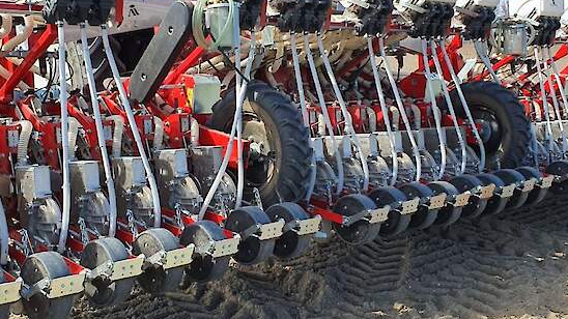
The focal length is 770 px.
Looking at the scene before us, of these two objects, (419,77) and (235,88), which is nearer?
(235,88)

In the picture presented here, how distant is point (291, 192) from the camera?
13.8ft

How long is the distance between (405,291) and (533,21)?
9.72 ft

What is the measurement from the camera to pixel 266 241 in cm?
371

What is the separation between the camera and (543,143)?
6416 millimetres

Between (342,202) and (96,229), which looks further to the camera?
(342,202)

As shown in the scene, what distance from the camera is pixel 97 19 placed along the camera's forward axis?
3.38m

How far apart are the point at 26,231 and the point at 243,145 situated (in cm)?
129

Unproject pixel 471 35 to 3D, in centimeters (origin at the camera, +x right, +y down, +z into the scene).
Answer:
(142, -95, 593)

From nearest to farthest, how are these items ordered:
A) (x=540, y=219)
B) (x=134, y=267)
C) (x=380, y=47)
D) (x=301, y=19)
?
(x=134, y=267), (x=301, y=19), (x=380, y=47), (x=540, y=219)

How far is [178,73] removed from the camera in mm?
4565

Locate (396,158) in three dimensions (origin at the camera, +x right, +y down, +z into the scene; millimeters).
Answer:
(718, -6, 4996)

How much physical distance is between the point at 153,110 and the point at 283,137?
29.5 inches

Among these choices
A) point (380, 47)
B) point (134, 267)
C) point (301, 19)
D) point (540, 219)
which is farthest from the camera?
point (540, 219)

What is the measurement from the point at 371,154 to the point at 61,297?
9.13 feet

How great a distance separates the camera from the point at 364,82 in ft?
21.0

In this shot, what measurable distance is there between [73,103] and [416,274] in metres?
2.35

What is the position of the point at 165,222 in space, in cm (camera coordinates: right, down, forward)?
(-59, 31, 382)

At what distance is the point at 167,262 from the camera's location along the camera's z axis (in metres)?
3.22

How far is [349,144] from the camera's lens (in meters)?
5.08

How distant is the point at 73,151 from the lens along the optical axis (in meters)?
3.78

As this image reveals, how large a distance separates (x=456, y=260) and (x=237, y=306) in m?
1.73

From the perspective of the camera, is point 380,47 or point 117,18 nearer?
point 117,18
